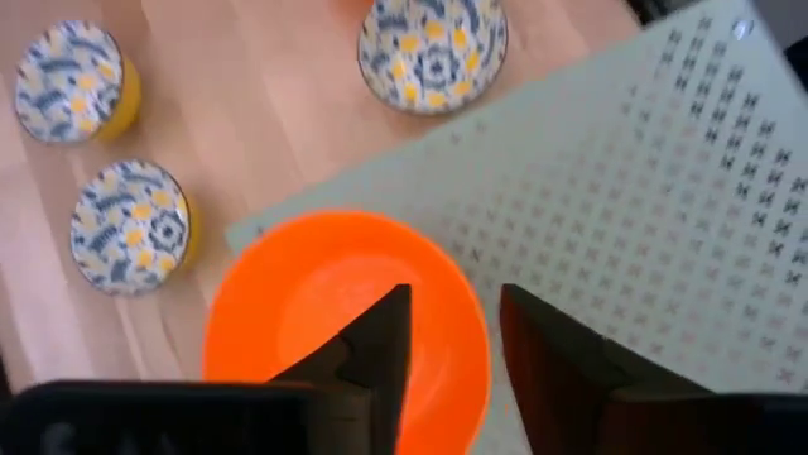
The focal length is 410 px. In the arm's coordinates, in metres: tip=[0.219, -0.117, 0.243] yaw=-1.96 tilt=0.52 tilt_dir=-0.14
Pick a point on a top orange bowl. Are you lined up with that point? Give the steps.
Top orange bowl: pixel (317, 310)
Where the gripper would land: (454, 300)
Gap right in the picture ~ -0.067 m
Gap up in the picture ~ -0.005 m
Picture right, in the arm's axes = (cos(yaw), sin(yaw)) = (cos(-1.96), sin(-1.96)) = (-0.379, -0.925)
Picture up, in the arm's axes = (-sin(yaw), cos(yaw)) = (0.925, -0.379)
Move = gap right * picture right + gap up * picture up = -0.067 * (-0.379, -0.925) + (-0.005) * (0.925, -0.379) = (0.021, 0.064) m
Goal = tip + move = (0.219, -0.117) + (0.021, 0.064) = (0.240, -0.053) m
Length of the move = sqrt(0.021**2 + 0.064**2) = 0.067 m
Lined up (within 0.02 m)? 0.067 >= 0.02, so no
